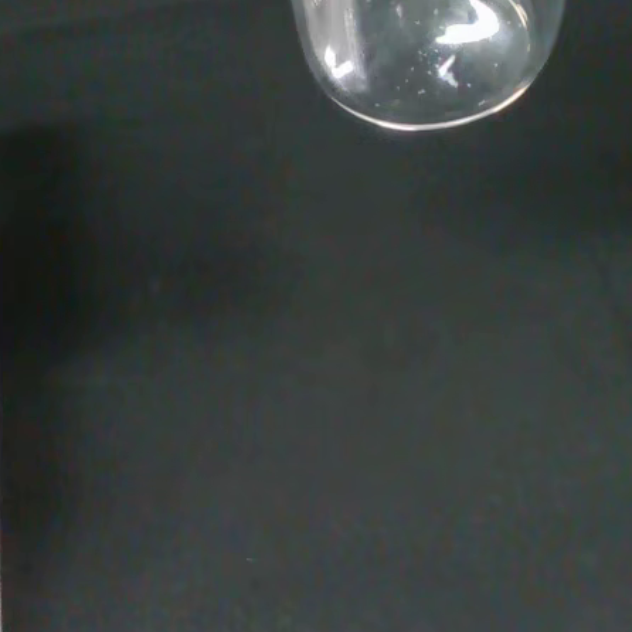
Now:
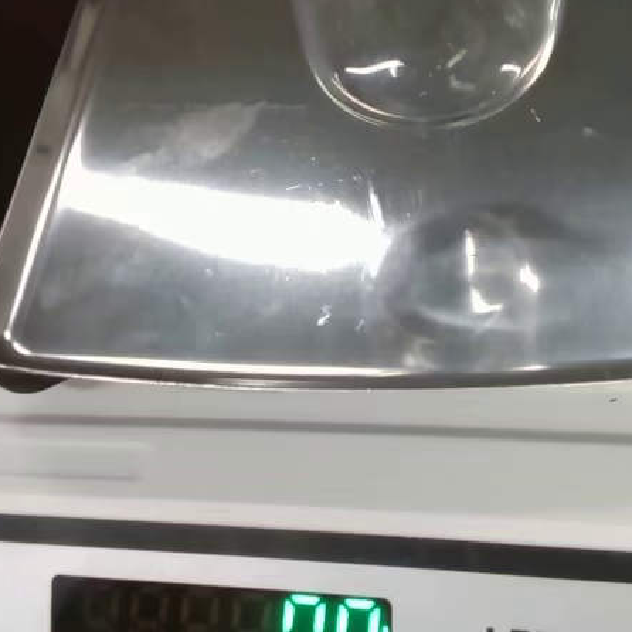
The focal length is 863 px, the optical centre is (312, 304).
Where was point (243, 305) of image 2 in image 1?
out of view
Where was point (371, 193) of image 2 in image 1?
out of view
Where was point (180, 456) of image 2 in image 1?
out of view
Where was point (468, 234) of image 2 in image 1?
out of view
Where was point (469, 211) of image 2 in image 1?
out of view
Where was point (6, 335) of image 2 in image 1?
out of view
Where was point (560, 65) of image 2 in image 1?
out of view
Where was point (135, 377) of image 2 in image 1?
out of view
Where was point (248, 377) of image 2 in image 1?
out of view
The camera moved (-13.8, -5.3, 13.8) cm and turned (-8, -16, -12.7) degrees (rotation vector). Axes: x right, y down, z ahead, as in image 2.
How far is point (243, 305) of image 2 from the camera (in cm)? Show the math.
In image 1: out of view, so can't triangulate
Depth ≈ 19.9 cm
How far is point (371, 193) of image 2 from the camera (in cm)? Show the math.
In image 1: out of view, so can't triangulate
Depth ≈ 21.1 cm
